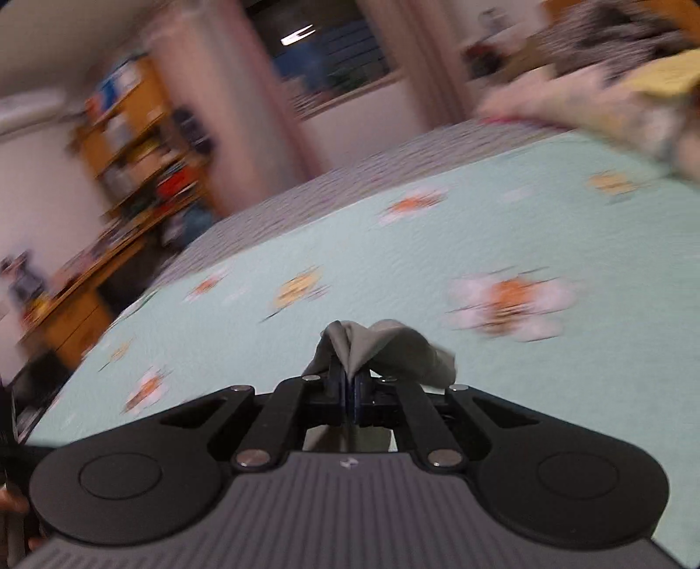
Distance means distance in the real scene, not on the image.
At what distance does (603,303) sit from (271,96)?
2446 mm

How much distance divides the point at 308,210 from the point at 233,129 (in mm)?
1638

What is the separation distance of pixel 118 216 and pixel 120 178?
0.35 meters

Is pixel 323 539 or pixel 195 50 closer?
pixel 323 539

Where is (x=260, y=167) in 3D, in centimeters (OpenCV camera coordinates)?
(-69.1, -88.8, 227.6)

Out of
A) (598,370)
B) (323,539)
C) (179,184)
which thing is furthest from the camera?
(179,184)

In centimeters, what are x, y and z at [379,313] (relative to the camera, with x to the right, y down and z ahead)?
(3.3, 3.3, 38.8)

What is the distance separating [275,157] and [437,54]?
4.654 feet

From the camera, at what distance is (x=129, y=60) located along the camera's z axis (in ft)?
5.19

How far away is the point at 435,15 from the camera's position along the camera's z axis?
1.62 meters

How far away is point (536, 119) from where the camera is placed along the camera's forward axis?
2.647ft

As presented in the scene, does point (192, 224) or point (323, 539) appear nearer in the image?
point (323, 539)

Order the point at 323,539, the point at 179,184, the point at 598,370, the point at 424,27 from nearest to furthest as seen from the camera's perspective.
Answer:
the point at 323,539 → the point at 598,370 → the point at 424,27 → the point at 179,184

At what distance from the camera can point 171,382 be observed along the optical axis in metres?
0.46

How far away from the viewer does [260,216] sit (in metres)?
1.33

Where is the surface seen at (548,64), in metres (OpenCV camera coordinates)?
(0.540, -0.607, 0.617)

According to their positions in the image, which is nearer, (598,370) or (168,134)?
(598,370)

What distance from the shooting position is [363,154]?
2.33 metres

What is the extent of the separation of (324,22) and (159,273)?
2687mm

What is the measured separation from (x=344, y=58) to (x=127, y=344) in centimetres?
293.7

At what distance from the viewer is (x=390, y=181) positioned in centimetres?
90.7

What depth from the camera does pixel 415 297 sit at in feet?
1.26

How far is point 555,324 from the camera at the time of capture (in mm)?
250
